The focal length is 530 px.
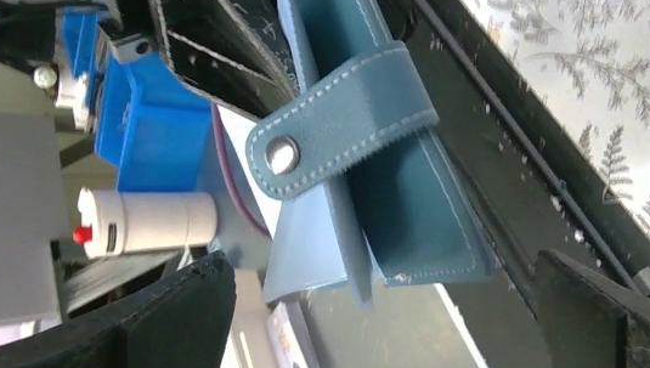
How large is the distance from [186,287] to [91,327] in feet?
0.087

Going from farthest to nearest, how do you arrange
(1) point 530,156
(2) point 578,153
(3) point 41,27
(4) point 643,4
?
(3) point 41,27
(1) point 530,156
(2) point 578,153
(4) point 643,4

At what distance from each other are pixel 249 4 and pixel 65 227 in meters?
2.481

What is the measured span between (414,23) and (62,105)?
1.163 m

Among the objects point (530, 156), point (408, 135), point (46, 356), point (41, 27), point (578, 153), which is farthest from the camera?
point (41, 27)

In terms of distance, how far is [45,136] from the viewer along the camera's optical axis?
2632mm

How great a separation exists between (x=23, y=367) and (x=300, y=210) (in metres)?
0.092

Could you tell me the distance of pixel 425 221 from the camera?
5.38 inches

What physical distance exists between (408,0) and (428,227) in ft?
1.162

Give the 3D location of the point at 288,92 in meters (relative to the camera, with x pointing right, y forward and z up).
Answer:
(-0.012, 0.192, 0.033)

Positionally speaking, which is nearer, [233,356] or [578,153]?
[578,153]

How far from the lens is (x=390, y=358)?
18.18 inches

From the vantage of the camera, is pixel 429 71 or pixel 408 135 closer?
pixel 408 135

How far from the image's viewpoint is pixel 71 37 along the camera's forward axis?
1.078 meters

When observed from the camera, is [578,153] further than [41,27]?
No

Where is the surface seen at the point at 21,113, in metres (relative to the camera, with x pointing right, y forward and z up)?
(-1.412, 2.635, 0.329)

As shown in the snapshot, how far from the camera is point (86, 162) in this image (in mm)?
2744

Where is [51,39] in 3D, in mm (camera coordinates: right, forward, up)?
(-624, 1290, 333)

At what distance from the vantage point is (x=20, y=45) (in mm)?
1260

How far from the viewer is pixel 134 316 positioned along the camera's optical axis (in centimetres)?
9.8

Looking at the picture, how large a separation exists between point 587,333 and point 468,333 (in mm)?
301

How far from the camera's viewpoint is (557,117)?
327 mm

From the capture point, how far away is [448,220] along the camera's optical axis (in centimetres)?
13.1
